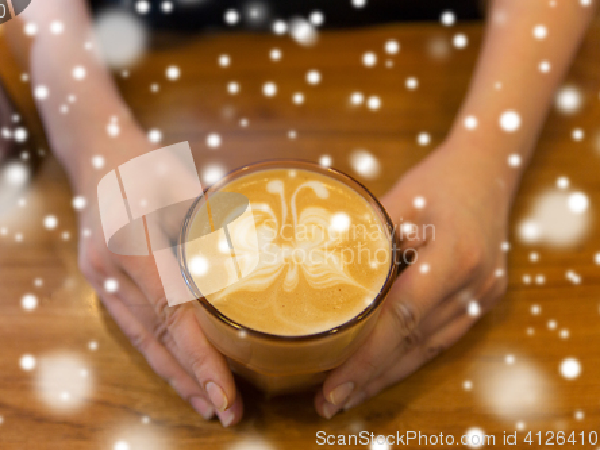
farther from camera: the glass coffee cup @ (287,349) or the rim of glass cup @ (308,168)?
the rim of glass cup
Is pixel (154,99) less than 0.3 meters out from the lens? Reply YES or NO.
NO
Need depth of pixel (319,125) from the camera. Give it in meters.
about 0.408 meters
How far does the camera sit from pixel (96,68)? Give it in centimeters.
about 40.1 centimeters
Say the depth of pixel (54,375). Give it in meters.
about 0.322 meters
